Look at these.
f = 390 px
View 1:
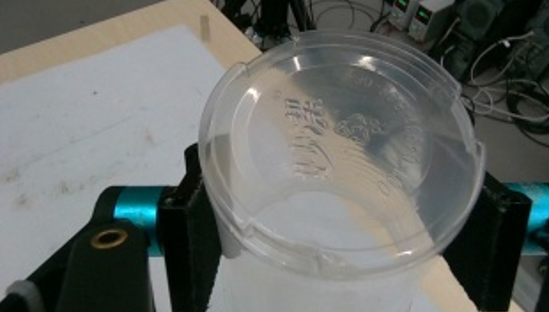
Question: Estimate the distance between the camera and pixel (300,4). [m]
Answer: Roughly 1.37 meters.

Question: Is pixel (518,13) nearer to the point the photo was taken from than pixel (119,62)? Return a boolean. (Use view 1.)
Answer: False

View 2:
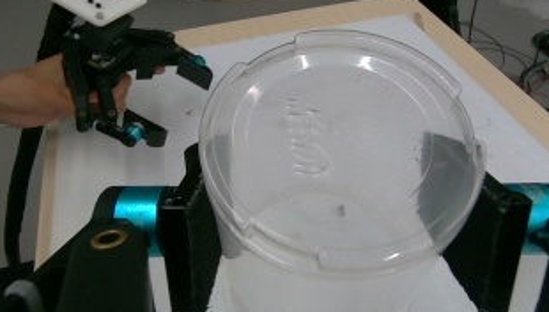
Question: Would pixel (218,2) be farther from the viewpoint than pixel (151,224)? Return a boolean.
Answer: True

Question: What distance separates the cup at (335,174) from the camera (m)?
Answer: Roughly 0.08 meters.

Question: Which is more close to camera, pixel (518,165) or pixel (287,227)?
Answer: Pixel (287,227).

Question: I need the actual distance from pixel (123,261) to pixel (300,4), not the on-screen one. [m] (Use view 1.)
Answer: Roughly 1.43 meters.

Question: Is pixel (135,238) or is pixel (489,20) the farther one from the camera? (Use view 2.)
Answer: Pixel (489,20).

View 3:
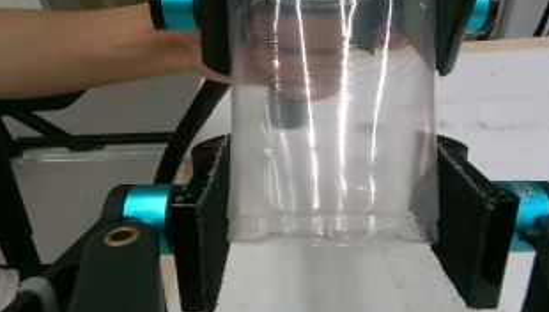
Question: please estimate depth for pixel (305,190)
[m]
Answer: Roughly 0.08 meters.

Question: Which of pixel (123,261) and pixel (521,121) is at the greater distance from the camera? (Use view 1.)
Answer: Pixel (521,121).

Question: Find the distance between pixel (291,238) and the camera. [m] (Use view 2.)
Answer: Roughly 0.07 meters.

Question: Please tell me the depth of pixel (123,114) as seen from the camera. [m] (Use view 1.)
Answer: Roughly 0.45 meters.

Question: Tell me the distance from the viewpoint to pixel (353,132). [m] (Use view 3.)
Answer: Roughly 0.08 meters.

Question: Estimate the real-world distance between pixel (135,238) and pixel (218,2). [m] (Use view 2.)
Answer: Roughly 1.98 meters.

